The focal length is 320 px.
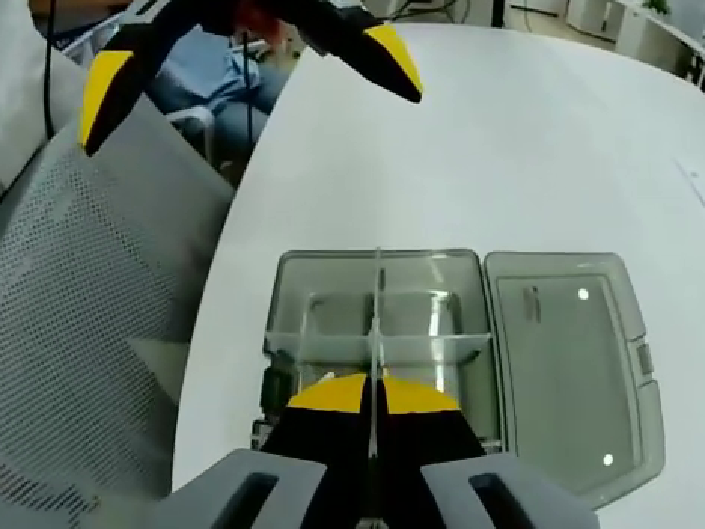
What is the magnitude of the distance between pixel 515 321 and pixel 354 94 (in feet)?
1.102

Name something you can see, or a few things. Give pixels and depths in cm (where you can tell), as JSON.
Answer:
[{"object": "hinged lid", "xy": [568, 363], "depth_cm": 14.8}, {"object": "white table", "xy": [524, 136], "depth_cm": 29.3}, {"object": "open plastic box", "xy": [279, 318], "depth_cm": 17.0}, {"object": "grey mesh chair", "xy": [54, 318]}, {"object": "thin clear divider", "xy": [377, 303]}]

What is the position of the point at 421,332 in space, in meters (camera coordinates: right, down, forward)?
(0.043, 0.044, 0.197)

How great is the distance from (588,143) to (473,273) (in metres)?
0.273

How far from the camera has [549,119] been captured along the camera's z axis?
12.12 inches

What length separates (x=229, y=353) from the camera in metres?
0.205

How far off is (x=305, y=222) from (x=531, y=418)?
215 millimetres

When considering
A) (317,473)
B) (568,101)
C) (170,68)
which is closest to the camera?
(317,473)

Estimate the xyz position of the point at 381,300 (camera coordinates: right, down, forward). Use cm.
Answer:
(1.9, 2.4, 21.2)

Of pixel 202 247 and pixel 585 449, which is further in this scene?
pixel 202 247

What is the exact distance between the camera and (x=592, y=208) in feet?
0.760

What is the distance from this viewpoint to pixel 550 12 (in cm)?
283.3

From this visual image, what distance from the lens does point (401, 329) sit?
200mm

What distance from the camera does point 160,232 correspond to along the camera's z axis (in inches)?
9.02

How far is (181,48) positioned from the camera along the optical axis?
73.7 centimetres

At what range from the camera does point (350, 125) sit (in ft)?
1.071

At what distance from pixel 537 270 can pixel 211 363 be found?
22.5 centimetres

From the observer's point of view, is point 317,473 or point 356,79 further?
point 356,79
